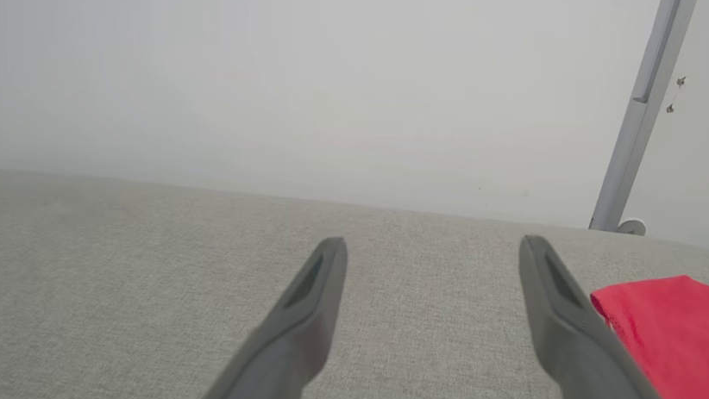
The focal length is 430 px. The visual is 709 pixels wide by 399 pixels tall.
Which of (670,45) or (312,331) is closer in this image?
(312,331)

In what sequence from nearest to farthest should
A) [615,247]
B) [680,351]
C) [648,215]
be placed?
[680,351]
[615,247]
[648,215]

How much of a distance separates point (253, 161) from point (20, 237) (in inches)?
11.38

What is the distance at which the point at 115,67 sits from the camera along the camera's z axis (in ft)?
1.992

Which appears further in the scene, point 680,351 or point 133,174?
point 133,174

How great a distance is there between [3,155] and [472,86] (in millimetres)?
704

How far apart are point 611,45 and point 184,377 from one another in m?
0.548

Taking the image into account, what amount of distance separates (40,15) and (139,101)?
6.16 inches

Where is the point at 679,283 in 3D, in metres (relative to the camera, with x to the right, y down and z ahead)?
(0.206, 0.055, 0.242)

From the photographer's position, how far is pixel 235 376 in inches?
2.79

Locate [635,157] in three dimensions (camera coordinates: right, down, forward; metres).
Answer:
(0.408, -0.060, 0.560)

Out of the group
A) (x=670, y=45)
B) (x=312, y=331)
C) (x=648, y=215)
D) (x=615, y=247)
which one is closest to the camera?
(x=312, y=331)

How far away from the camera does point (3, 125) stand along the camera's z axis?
2.237 ft

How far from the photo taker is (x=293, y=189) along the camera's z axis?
648mm

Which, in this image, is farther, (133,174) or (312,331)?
(133,174)

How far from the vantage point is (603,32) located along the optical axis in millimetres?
468

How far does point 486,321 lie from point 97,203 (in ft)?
1.263

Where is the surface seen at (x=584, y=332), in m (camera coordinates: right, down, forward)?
(0.042, 0.025, 0.074)

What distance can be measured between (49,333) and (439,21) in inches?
18.39

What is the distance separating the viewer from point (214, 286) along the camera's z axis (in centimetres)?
33.5

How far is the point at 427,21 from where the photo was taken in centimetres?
50.3

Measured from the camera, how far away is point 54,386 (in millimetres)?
266

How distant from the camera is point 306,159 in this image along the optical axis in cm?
62.3
